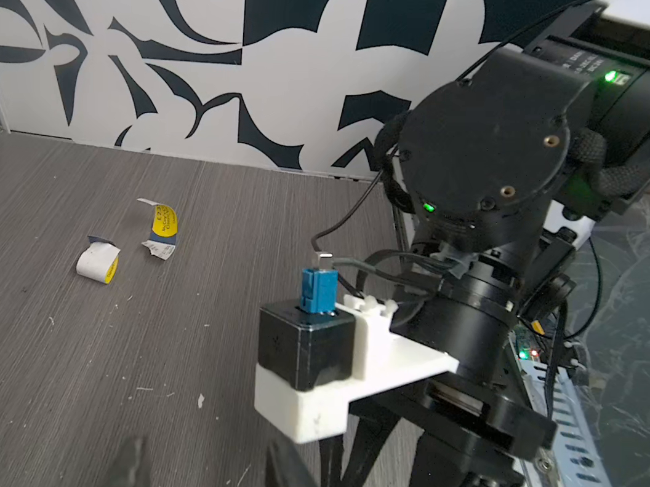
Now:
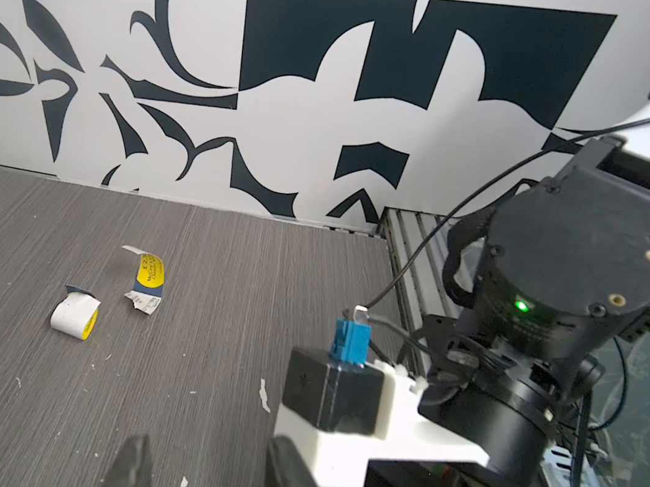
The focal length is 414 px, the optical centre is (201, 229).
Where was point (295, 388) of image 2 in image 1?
moved
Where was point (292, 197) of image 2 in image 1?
[298, 149]
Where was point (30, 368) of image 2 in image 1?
[60, 309]
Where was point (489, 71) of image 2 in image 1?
[488, 13]
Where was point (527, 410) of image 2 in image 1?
[488, 306]
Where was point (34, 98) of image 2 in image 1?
[46, 64]
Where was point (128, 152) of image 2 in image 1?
[138, 113]
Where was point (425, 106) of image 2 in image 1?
[426, 52]
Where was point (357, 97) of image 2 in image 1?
[359, 46]
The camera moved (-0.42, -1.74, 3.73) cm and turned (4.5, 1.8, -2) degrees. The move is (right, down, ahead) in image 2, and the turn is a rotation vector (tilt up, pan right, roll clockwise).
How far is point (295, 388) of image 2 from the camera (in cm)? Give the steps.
In image 1: it moved, so can't triangulate
Estimated depth ~ 17.8 cm
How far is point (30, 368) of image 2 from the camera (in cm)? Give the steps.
In image 1: (60, 309)
Lens distortion: small, but non-square pixels can throw off triangulation
Estimated depth ~ 42.9 cm
